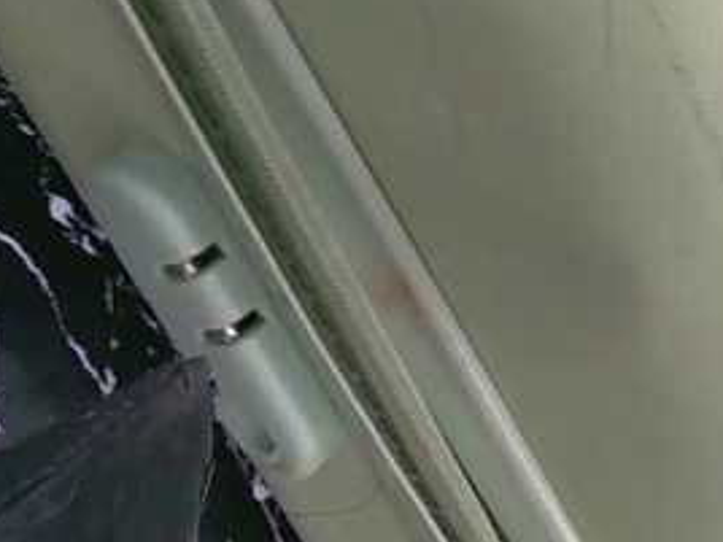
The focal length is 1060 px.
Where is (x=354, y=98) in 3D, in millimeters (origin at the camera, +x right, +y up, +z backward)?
(-1, 30, -185)

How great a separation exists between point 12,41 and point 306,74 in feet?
0.28

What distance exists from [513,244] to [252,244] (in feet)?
0.18

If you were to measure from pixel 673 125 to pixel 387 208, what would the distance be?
2.27 inches

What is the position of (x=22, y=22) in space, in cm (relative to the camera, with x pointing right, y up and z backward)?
(-7.1, 5.3, -23.2)

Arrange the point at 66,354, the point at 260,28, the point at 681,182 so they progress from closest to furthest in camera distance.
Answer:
the point at 681,182 → the point at 260,28 → the point at 66,354

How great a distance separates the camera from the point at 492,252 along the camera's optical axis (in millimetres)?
185

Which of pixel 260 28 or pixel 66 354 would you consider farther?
pixel 66 354

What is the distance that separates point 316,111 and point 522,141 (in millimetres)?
40

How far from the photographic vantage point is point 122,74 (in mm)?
213

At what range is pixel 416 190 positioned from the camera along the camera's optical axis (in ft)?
0.62

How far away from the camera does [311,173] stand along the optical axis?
197 mm

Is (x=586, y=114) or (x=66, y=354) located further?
(x=66, y=354)

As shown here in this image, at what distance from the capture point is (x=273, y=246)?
0.696 feet

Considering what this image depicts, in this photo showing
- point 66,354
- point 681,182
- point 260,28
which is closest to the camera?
point 681,182

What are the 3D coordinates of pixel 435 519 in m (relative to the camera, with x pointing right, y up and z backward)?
(0.017, -0.054, -0.232)

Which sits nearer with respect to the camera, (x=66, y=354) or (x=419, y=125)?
(x=419, y=125)

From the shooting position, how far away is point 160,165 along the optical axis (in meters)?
0.22

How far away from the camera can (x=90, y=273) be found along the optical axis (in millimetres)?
300

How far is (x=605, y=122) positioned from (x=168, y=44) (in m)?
0.08

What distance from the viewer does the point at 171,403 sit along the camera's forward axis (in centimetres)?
13.7

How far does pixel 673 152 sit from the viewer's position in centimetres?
15.9

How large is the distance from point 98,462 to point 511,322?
0.316ft
